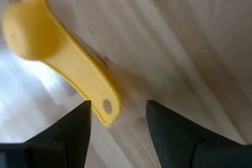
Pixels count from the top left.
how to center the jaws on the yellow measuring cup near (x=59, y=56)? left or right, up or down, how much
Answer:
Slide 50 mm left and 23 mm up.
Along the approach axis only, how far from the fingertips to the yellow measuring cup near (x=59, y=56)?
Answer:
About 48 mm, forward only.
